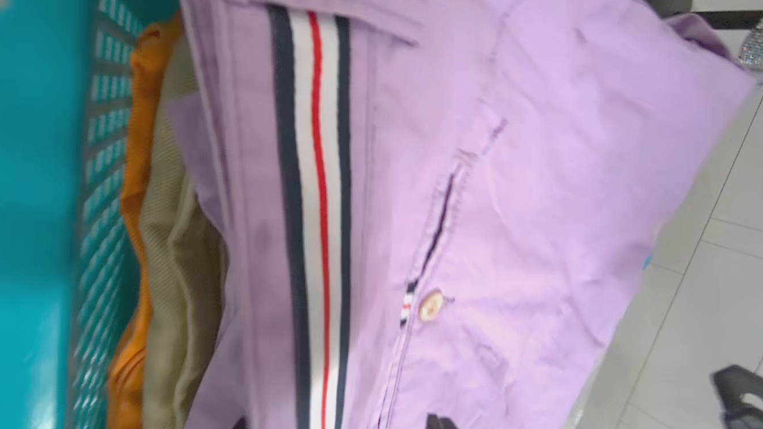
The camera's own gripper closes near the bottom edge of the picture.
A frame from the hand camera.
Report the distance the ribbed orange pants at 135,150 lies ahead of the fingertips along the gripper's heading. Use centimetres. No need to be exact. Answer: Still 7 cm.
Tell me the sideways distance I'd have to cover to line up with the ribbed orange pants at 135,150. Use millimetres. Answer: 80 mm left, more or less.
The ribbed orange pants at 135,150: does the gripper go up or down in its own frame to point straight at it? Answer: You'd move up.
